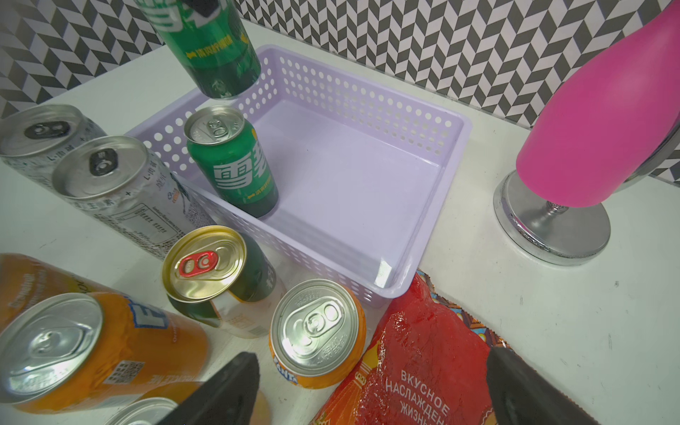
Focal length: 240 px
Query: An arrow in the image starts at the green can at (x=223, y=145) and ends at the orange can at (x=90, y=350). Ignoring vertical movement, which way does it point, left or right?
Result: Left
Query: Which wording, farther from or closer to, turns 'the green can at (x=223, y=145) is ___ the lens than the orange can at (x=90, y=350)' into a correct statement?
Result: Farther from
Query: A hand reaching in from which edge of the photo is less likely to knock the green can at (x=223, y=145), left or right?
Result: Right
